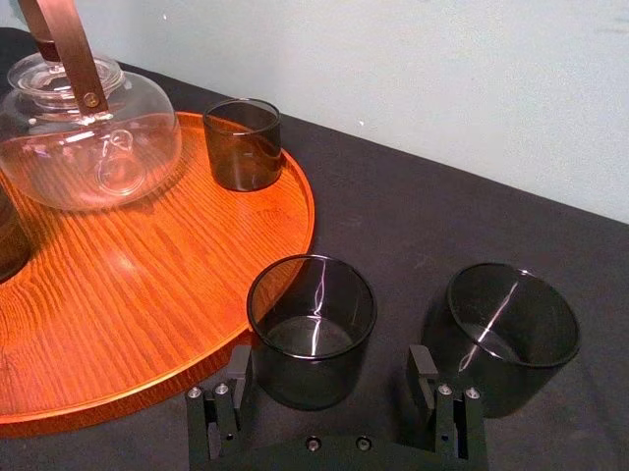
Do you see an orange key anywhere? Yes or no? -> No
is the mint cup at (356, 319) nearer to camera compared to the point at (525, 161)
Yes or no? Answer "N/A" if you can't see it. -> N/A
which one closer to camera, the point at (497, 240) or the point at (149, 40)? -> The point at (497, 240)
table visible? Yes or no? -> Yes
Need depth of the tray at (146, 294) from the camera. [millimetres]
Answer "N/A" if you can't see it. -> 262 millimeters
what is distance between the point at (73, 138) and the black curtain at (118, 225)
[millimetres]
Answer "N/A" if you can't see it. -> N/A
Is the point at (184, 23) out past 230 millimeters from the camera? Yes or no? -> Yes
